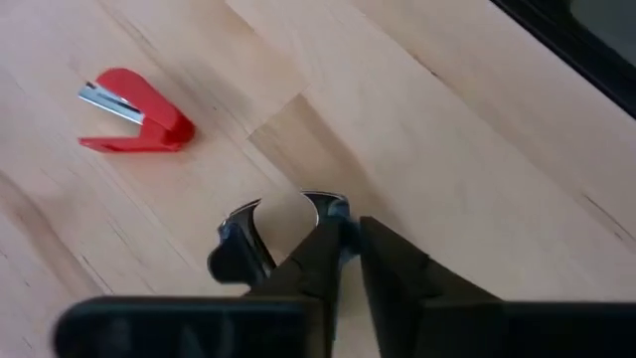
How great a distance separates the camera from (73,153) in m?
0.14

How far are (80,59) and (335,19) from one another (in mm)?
124

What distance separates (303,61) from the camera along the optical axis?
0.507 ft

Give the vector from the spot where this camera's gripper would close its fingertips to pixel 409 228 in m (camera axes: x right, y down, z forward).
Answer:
(0.029, 0.001, 0.031)

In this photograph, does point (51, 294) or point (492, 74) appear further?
point (492, 74)

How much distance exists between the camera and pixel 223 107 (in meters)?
0.15

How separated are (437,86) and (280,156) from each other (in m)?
0.08

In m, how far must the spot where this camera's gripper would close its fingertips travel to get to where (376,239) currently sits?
0.02

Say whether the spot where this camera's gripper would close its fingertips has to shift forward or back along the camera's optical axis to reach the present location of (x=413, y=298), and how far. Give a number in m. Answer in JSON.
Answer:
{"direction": "back", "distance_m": 0.050}

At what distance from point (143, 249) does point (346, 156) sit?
95mm

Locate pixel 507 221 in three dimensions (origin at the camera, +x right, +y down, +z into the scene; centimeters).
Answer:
(8.3, 1.8, 14.2)

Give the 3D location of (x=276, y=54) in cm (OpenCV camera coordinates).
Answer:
(-2.1, -6.1, 15.5)

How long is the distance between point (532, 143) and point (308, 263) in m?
0.13

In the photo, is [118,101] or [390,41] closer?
[118,101]

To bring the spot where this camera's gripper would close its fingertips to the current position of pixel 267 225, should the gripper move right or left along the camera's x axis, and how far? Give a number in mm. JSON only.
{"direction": "left", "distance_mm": 33}

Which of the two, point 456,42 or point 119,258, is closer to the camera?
point 119,258

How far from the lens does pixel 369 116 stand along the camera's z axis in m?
0.15

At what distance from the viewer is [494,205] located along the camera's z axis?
0.14 meters

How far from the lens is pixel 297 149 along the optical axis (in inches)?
5.72

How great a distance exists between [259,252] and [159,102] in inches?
2.88

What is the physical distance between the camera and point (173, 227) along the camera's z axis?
0.448 ft

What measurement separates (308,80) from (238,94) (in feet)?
0.11

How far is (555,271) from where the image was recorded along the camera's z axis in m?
0.14

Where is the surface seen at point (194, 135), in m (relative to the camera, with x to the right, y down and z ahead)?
(-0.057, -0.021, 0.145)

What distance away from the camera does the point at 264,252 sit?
12.7 cm
